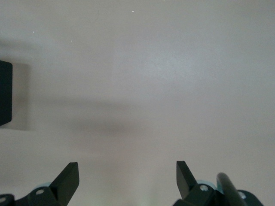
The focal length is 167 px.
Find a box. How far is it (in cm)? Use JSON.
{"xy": [4, 92], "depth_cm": 56.8}
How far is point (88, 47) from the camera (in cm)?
58.6
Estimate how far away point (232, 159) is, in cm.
63.7
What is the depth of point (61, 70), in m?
0.599
